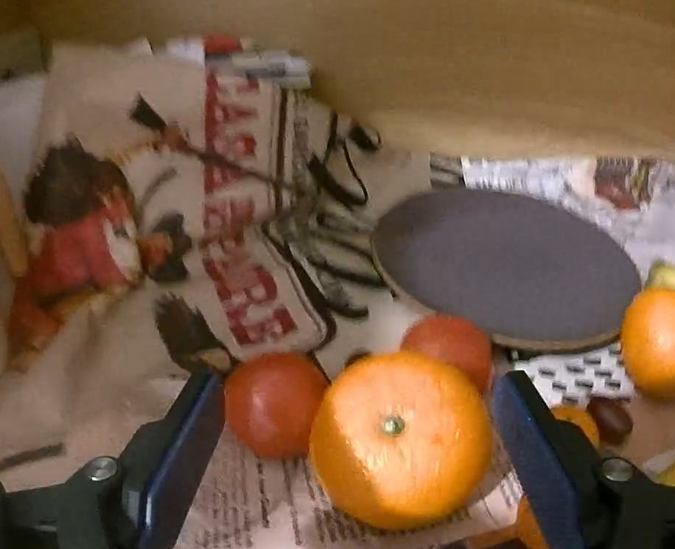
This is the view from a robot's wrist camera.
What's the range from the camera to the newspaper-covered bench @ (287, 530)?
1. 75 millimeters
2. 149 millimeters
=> 2
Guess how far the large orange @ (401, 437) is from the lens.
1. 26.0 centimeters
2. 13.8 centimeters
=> 2
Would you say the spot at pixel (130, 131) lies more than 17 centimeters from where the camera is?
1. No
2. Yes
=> 2
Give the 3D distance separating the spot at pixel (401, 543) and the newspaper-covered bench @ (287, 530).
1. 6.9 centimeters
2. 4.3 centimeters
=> 2
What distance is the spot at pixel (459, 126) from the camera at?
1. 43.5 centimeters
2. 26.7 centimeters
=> 1
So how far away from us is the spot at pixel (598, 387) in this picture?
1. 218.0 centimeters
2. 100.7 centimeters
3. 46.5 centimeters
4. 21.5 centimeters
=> 4
